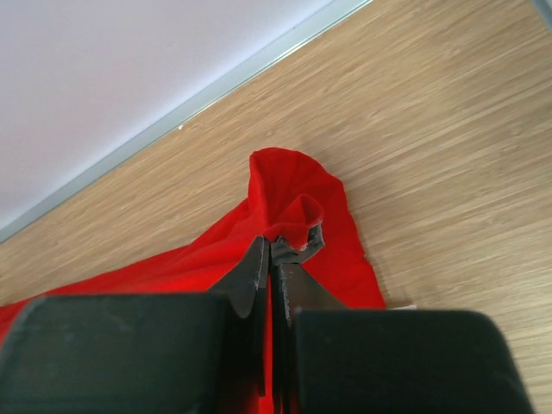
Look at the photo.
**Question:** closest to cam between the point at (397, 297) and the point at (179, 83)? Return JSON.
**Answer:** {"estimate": "point at (397, 297)"}

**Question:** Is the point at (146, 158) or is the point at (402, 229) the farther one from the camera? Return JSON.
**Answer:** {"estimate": "point at (146, 158)"}

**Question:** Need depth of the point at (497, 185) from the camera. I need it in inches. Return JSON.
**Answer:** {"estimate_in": 9.5}

